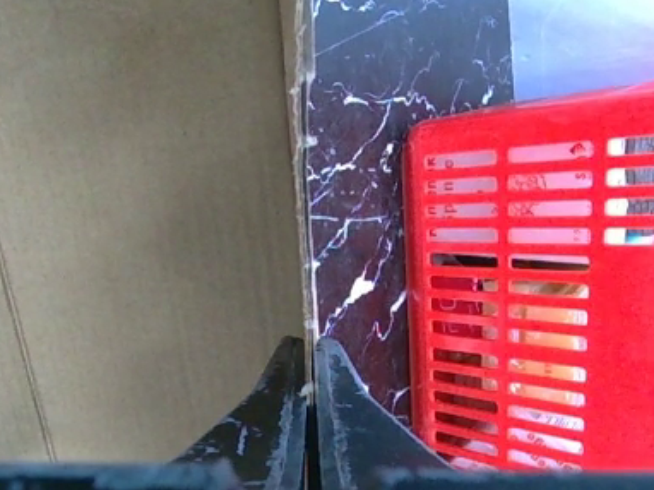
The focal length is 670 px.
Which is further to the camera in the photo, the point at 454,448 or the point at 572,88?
the point at 572,88

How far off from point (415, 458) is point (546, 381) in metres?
0.314

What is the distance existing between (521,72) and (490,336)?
0.322 meters

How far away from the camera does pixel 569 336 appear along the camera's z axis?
0.366 m

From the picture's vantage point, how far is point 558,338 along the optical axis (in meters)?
0.369

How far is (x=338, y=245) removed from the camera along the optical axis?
343 mm

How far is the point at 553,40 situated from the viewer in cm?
59.7

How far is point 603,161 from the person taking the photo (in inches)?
13.11

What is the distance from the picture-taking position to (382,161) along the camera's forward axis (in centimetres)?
38.6

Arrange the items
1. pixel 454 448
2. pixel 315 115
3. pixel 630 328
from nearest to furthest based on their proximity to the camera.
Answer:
pixel 454 448
pixel 315 115
pixel 630 328

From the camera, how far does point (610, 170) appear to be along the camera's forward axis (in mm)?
332

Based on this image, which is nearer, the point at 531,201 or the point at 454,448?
the point at 454,448

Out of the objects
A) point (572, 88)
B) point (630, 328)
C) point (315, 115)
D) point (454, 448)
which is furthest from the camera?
point (572, 88)

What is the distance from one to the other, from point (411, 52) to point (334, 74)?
0.099m

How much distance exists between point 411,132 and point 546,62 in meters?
0.277

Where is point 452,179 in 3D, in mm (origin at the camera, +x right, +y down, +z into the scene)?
(71, -37, 384)

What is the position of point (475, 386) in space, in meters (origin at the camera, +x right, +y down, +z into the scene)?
(0.090, 0.086, 0.407)

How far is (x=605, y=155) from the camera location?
33.2 centimetres

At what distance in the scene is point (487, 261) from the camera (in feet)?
1.271

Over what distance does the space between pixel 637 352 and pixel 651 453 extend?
0.056m

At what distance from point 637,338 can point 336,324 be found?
15.4 centimetres

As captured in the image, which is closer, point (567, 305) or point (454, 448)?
point (454, 448)

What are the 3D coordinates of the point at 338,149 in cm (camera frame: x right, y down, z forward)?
(0.5, -4.7, 33.8)
